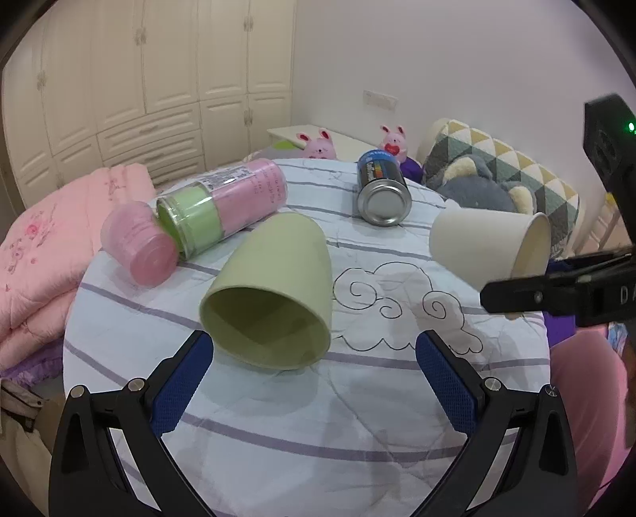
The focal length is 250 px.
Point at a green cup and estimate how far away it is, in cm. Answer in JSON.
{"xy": [274, 286], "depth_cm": 11.3}
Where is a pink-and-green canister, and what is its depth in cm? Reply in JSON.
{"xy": [227, 207], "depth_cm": 21.7}
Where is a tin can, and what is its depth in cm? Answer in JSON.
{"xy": [382, 191], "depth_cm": 25.4}
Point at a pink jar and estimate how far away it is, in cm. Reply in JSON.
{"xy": [139, 243], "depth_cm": 16.8}
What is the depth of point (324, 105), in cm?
151.8
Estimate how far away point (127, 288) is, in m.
0.187
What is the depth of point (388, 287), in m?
0.213
